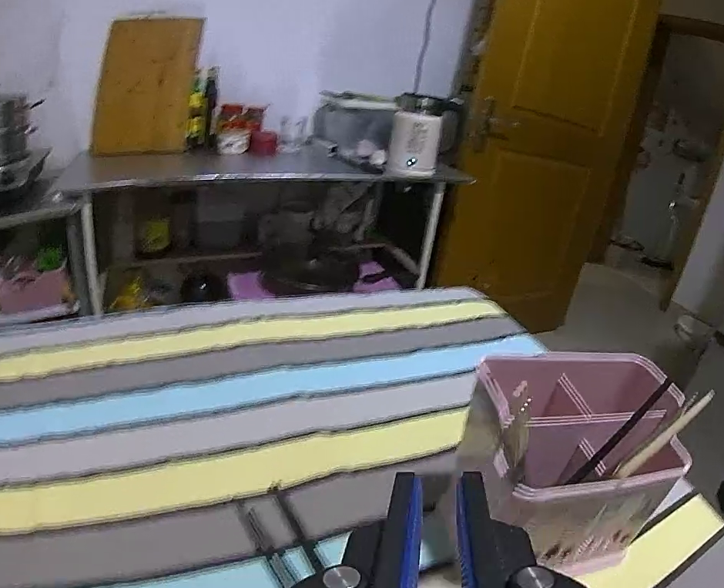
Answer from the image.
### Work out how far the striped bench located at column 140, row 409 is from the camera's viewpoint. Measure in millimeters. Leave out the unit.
408

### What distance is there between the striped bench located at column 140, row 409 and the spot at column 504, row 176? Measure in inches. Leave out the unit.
58.5

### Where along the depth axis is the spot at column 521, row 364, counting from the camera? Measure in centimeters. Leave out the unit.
30.7

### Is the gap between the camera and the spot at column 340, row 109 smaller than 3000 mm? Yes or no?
yes

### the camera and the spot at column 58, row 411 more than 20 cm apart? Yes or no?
yes

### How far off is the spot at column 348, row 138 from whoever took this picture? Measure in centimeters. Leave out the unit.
149.2

